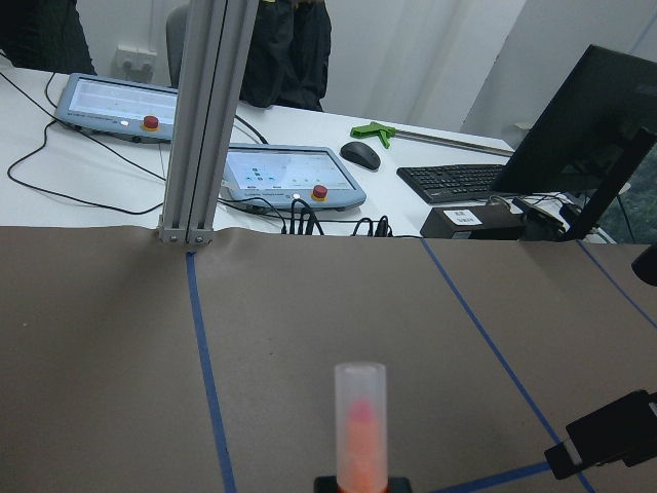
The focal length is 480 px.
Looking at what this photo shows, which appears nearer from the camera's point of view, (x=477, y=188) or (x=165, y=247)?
(x=165, y=247)

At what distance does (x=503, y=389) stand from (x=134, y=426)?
440mm

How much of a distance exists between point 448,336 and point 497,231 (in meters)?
0.46

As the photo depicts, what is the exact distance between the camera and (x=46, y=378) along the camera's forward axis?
0.44 metres

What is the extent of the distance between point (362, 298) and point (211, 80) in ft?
1.12

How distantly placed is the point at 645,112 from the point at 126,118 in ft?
3.61

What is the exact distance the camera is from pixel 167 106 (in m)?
1.07

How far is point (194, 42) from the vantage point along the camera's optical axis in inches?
18.50

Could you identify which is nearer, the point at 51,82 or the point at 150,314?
the point at 150,314

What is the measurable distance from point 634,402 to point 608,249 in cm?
82.0

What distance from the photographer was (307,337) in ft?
1.90

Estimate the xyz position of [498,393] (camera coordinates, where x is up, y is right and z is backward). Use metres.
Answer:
(-0.185, 0.216, -0.606)

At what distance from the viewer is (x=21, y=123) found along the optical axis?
0.91m

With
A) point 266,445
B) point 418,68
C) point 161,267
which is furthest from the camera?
point 418,68

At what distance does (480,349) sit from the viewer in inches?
25.94

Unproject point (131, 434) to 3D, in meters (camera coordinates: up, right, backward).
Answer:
(-0.168, -0.177, -0.429)

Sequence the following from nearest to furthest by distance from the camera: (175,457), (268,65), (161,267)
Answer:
(175,457) < (161,267) < (268,65)

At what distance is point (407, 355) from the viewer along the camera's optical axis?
0.61 meters

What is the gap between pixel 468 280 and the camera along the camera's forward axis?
0.78m

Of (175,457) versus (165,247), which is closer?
(175,457)

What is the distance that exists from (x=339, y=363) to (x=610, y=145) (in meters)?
0.86

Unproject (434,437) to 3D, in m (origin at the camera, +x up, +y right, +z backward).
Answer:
(-0.208, 0.117, -0.527)

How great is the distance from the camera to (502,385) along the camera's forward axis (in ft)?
2.03
